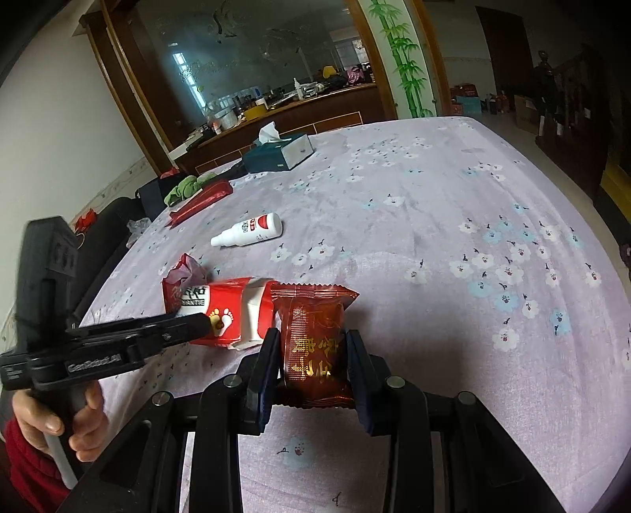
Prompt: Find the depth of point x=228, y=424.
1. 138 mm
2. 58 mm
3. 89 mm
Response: 2. 58 mm

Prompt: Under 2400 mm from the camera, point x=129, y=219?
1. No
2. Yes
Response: 2. Yes

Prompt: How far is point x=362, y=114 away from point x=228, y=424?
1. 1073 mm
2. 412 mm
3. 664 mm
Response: 1. 1073 mm

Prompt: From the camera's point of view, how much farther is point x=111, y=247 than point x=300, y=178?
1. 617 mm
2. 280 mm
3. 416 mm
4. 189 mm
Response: 1. 617 mm

